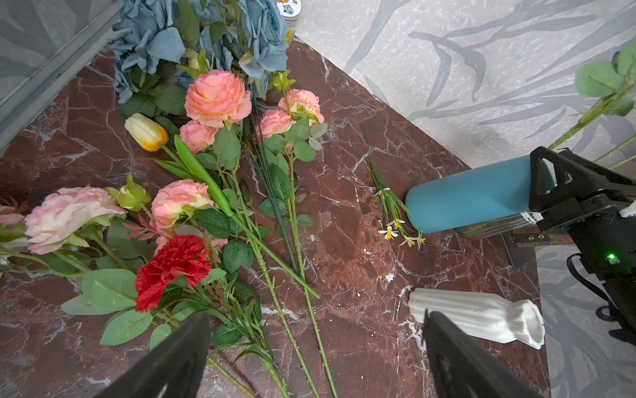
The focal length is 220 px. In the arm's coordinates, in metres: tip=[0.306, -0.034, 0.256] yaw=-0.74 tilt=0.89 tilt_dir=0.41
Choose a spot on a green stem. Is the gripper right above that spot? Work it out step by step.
Green stem: pixel (217, 365)
Spot straight below the gripper: (238, 293)
Gap right in the image ≈ -0.015 m
Gap up in the image ≈ -0.073 m
Image right, in the arm's axes = (cos(yaw), sin(yaw)) = (cos(-0.74), sin(-0.74)) = (0.738, -0.674)
Image up, in the arm's axes = (-sin(yaw), cos(yaw)) = (0.674, 0.738)
Move = gap right × image right + gap up × image up = -0.015 × (0.738, -0.674) + (-0.073) × (0.674, 0.738) = (-0.060, -0.044) m
Goal = tip + move = (0.306, -0.034) + (-0.060, -0.044) = (0.246, -0.078) m
Distance to move = √((-0.060)² + (-0.044)²) = 0.074 m
Lined up (within 0.02 m)? 0.074 ≥ 0.02, so no
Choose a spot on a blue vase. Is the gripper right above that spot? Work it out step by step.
Blue vase: pixel (482, 194)
Spot straight below the gripper: (238, 293)
Gap right in the image ≈ 0.338 m
Gap up in the image ≈ 0.134 m
Image right, in the arm's axes = (cos(yaw), sin(yaw)) = (cos(-0.74), sin(-0.74)) = (0.738, -0.674)
Image up, in the arm's axes = (-sin(yaw), cos(yaw)) = (0.674, 0.738)
Move = gap right × image right + gap up × image up = 0.338 × (0.738, -0.674) + 0.134 × (0.674, 0.738) = (0.340, -0.129) m
Goal = tip + move = (0.306, -0.034) + (0.340, -0.129) = (0.646, -0.163) m
Distance to move = √(0.340² + (-0.129)²) = 0.364 m
Lined up (within 0.02 m)? 0.364 ≥ 0.02, so no
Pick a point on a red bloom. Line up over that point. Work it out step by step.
Red bloom: pixel (182, 256)
Spot straight below the gripper: (238, 293)
Gap right in the image ≈ -0.064 m
Gap up in the image ≈ 0.036 m
Image right, in the arm's axes = (cos(yaw), sin(yaw)) = (cos(-0.74), sin(-0.74)) = (0.738, -0.674)
Image up, in the arm's axes = (-sin(yaw), cos(yaw)) = (0.674, 0.738)
Move = gap right × image right + gap up × image up = -0.064 × (0.738, -0.674) + 0.036 × (0.674, 0.738) = (-0.023, 0.070) m
Goal = tip + move = (0.306, -0.034) + (-0.023, 0.070) = (0.283, 0.036) m
Distance to move = √((-0.023)² + 0.070²) = 0.074 m
Lined up already (within 0.02 m)? 0.074 ≥ 0.02, so no
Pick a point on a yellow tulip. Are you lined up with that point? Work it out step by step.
Yellow tulip: pixel (146, 131)
Spot straight below the gripper: (238, 293)
Gap right in the image ≈ -0.125 m
Gap up in the image ≈ 0.173 m
Image right, in the arm's axes = (cos(yaw), sin(yaw)) = (cos(-0.74), sin(-0.74)) = (0.738, -0.674)
Image up, in the arm's axes = (-sin(yaw), cos(yaw)) = (0.674, 0.738)
Move = gap right × image right + gap up × image up = -0.125 × (0.738, -0.674) + 0.173 × (0.674, 0.738) = (0.024, 0.212) m
Goal = tip + move = (0.306, -0.034) + (0.024, 0.212) = (0.330, 0.178) m
Distance to move = √(0.024² + 0.212²) = 0.213 m
Lined up (within 0.02 m)? 0.213 ≥ 0.02, so no
